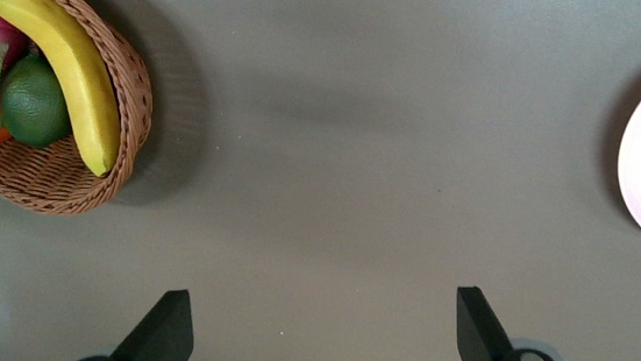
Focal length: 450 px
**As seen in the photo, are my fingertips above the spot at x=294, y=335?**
yes

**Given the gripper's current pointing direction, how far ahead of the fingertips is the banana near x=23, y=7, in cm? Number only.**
24.3

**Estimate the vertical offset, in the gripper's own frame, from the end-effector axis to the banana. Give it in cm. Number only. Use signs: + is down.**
-14.1

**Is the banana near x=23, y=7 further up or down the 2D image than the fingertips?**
up

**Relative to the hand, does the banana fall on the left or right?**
left

